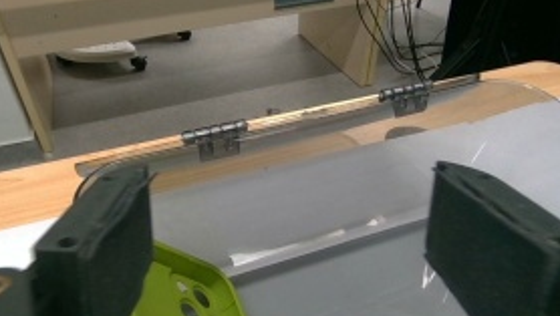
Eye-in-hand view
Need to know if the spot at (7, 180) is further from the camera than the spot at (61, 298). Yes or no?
Yes.
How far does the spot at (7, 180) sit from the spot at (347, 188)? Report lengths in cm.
27.8
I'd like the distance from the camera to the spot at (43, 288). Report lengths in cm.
6.4
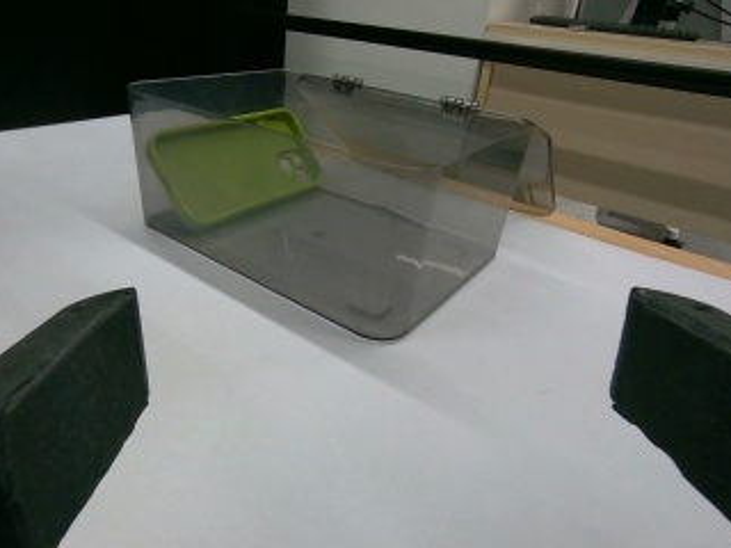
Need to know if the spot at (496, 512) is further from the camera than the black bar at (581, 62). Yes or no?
No.
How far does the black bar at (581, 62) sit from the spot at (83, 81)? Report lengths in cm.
108.2
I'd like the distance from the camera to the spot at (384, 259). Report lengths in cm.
24.7
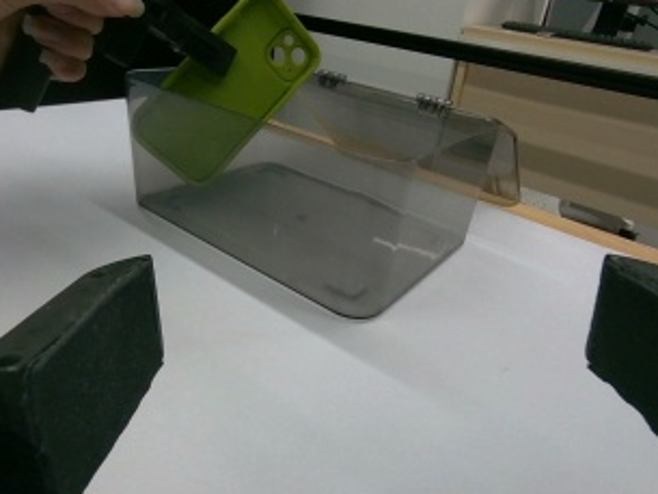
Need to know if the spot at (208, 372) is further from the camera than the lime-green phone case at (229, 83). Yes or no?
No.
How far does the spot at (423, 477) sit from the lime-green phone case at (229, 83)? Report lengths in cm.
30.4
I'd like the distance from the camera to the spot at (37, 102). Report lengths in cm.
29.6
